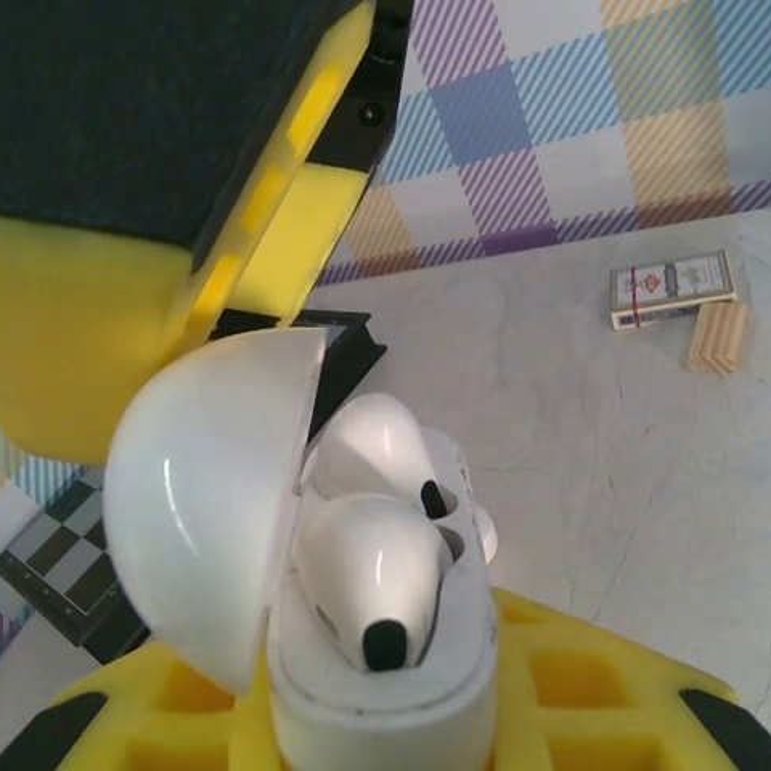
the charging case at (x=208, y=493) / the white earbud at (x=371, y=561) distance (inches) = 0.6
